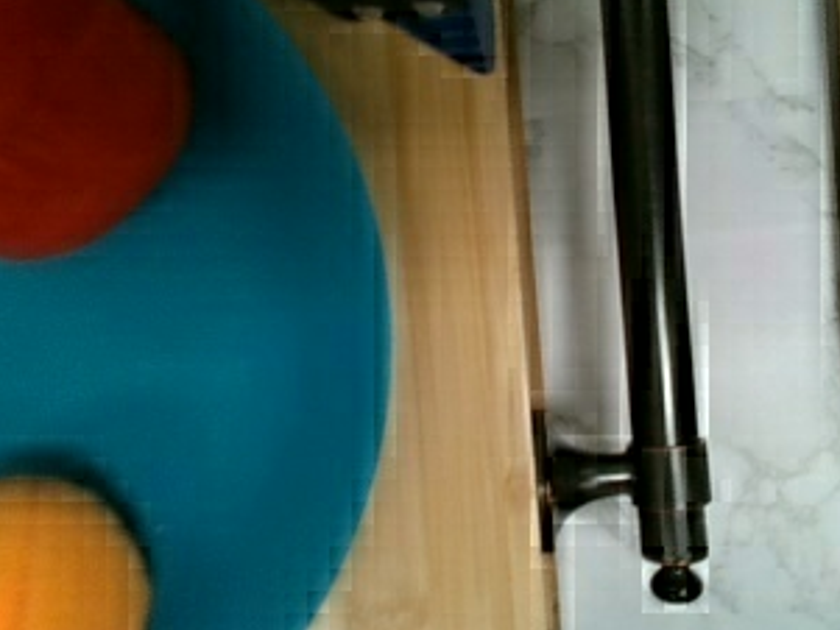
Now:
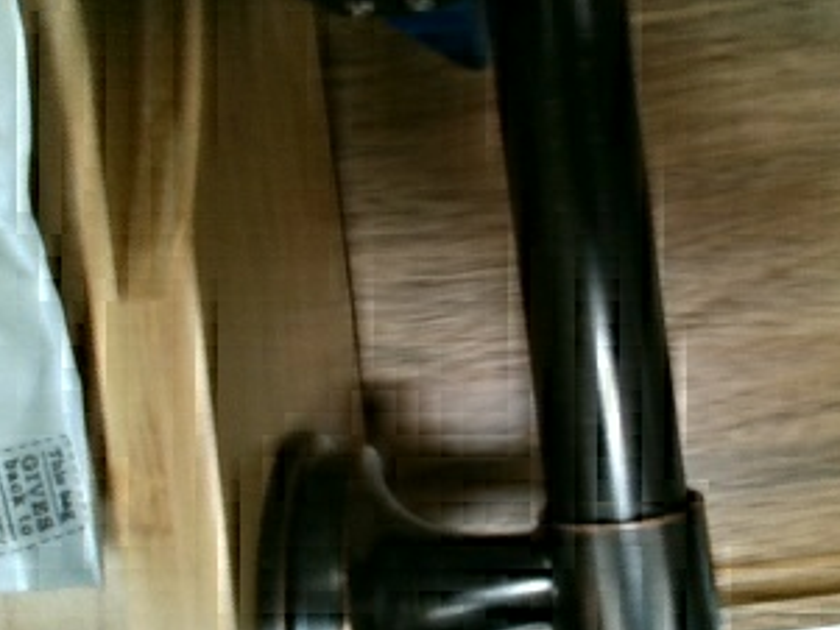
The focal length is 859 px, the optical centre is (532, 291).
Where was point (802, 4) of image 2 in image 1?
out of view
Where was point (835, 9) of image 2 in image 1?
out of view
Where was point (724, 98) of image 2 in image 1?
out of view
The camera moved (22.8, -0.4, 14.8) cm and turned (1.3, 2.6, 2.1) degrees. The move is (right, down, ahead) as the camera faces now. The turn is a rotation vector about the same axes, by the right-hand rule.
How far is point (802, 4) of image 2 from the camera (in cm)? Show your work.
Match in image 1: out of view, so can't triangulate
Depth ≈ 19.8 cm
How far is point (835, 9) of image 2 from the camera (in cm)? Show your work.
Match in image 1: out of view, so can't triangulate
Depth ≈ 19.8 cm
